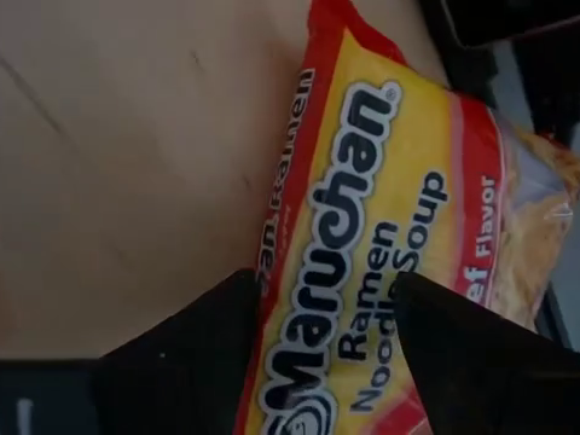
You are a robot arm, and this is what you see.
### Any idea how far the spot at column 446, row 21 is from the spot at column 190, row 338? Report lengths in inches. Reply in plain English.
It's about 5.1 inches.

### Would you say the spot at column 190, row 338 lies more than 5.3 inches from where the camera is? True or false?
False

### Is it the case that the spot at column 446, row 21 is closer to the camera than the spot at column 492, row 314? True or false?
False

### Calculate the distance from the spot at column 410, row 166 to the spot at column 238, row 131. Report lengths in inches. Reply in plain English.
The distance is about 2.0 inches.

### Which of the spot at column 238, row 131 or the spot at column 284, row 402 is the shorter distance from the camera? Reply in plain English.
I'd say the spot at column 284, row 402.

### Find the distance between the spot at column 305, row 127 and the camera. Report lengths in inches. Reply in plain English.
3.6 inches or so.

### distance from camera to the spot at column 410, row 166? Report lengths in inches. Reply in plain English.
Depth: 4.0 inches.

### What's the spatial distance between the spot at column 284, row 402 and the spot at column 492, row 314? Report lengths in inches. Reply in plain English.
Somewhere around 2.1 inches.

